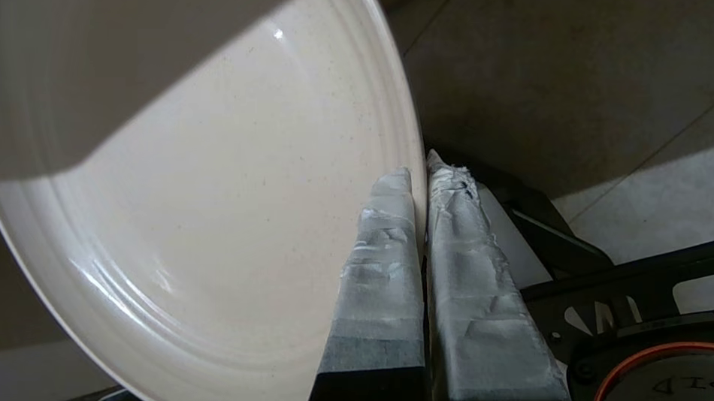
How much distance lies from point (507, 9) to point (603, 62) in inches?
5.73

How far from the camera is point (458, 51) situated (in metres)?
0.69

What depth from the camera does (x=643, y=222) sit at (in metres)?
0.63

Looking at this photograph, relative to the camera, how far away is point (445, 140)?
2.426 ft

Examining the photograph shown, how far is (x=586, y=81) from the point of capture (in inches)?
24.34

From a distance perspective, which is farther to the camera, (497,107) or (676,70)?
(497,107)

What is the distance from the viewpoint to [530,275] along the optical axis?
1.657ft

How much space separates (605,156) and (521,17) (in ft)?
0.72

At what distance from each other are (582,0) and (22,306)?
109.2 cm

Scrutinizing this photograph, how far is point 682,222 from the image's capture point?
24.04 inches

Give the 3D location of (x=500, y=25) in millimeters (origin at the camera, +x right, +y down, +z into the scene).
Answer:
(199, -241, 650)

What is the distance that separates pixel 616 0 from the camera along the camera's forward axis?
0.58 meters

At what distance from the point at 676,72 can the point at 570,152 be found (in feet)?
0.52

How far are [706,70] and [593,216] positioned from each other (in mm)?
228

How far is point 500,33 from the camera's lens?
65.3 cm

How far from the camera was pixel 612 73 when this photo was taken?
1.972ft

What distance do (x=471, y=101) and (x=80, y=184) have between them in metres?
0.57

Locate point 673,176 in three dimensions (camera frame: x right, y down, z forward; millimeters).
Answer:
(413, -32, 600)

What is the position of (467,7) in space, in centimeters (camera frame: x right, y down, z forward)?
(15.6, -27.0, 66.3)
